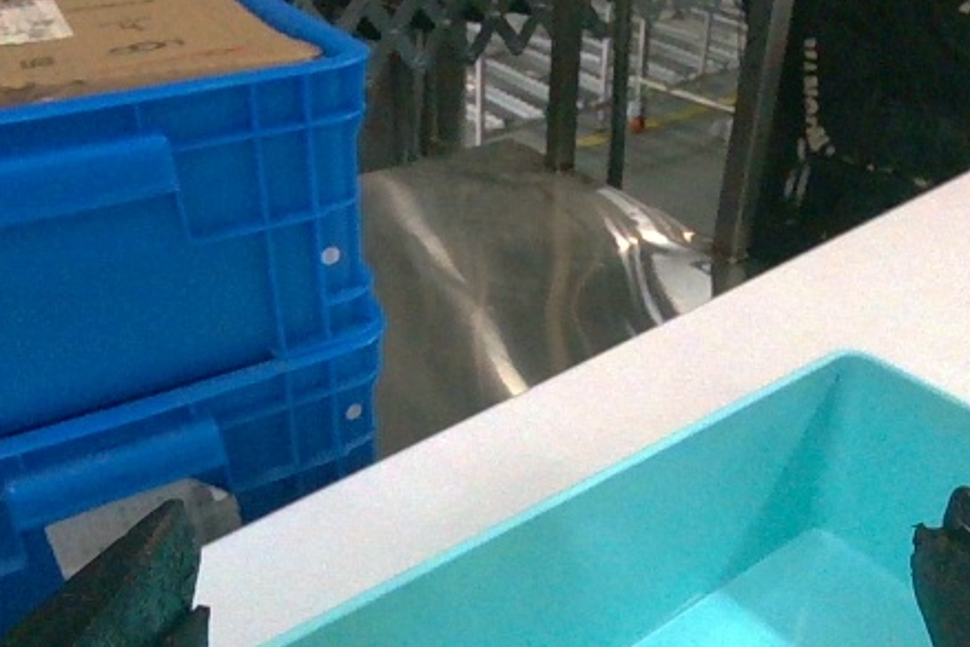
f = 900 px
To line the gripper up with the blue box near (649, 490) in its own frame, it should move 5.3 centimeters to the right and 16.1 centimeters down.
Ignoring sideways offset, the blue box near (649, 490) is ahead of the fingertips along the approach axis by 18.2 centimeters.
